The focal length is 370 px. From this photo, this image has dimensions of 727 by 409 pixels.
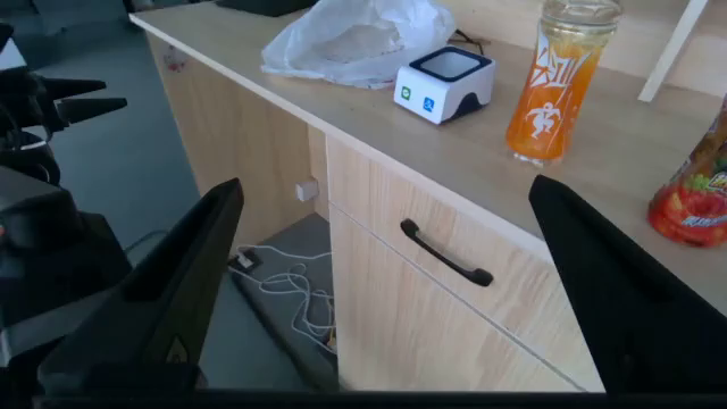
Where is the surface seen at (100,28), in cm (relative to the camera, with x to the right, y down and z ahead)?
(-278.9, -190.2, 399.5)

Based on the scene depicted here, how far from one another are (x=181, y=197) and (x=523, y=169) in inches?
72.14

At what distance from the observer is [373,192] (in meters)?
0.514

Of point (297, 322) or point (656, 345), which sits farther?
point (297, 322)

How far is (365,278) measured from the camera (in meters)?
0.682

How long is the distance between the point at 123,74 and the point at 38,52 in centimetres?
127.7

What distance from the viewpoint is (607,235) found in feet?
0.301

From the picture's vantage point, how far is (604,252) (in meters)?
0.091

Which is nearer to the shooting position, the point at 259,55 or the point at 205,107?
the point at 259,55

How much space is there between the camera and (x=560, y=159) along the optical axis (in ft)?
1.381

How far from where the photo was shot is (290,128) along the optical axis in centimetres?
146.4

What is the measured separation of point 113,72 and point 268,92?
3293 mm

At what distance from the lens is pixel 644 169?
0.438m

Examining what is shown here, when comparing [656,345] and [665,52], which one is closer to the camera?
[656,345]

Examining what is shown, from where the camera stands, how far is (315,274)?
155.8cm

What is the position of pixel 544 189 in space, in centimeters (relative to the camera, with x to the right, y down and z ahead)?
(5.8, -0.5, 11.8)

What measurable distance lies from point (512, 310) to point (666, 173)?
24.4 cm

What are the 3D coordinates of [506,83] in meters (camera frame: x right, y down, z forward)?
(0.244, -0.205, 0.624)

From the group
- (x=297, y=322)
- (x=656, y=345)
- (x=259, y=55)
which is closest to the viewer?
(x=656, y=345)

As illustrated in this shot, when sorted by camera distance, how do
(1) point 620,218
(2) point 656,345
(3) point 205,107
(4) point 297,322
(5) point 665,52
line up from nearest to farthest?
(2) point 656,345 < (1) point 620,218 < (5) point 665,52 < (3) point 205,107 < (4) point 297,322

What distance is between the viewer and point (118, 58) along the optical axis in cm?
335.8

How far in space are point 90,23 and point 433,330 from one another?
16.195 feet

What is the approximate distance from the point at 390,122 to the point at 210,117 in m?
0.913
